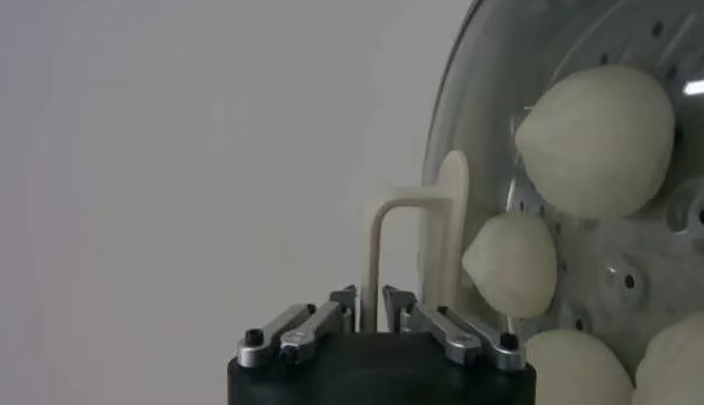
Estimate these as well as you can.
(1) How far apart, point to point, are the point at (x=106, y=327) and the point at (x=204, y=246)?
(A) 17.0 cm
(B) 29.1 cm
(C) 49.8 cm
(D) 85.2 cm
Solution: A
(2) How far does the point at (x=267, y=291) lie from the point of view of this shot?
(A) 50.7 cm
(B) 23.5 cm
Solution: A
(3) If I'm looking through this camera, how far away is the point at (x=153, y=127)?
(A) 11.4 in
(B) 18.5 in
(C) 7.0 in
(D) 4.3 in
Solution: B
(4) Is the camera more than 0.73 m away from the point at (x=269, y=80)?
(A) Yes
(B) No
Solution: B
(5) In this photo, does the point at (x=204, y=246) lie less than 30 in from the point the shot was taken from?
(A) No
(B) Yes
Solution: B
